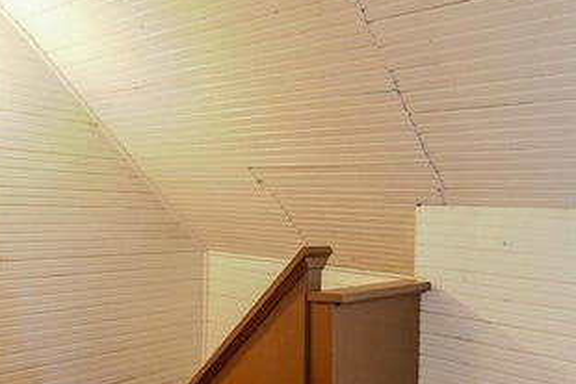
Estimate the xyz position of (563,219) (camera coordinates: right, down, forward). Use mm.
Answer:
(1006, 104, 2145)

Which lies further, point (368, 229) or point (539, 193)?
point (368, 229)

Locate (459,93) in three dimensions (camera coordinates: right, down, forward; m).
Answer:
(0.58, -0.32, 2.05)

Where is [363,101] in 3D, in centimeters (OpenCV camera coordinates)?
(28, -33, 229)

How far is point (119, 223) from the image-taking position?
3.45 m

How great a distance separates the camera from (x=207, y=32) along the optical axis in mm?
2442

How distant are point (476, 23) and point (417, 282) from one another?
1067 mm

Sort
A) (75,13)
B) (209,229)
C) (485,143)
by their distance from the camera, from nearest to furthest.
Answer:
(485,143), (75,13), (209,229)

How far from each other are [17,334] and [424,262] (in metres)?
2.04

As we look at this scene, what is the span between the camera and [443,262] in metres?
2.48

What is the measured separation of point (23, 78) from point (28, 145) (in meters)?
0.32

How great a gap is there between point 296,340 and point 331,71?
0.99 m

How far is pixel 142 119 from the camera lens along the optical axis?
10.3ft

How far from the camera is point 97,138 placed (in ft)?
11.1

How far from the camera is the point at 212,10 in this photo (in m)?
2.33

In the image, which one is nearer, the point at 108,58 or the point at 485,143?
the point at 485,143

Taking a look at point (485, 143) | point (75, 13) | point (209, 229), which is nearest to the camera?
point (485, 143)

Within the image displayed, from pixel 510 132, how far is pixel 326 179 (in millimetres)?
921

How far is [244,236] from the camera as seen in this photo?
3579mm

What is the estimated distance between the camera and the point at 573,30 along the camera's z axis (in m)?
1.71

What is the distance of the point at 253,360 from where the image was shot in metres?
2.22

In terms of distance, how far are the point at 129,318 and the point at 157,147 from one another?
1031 millimetres
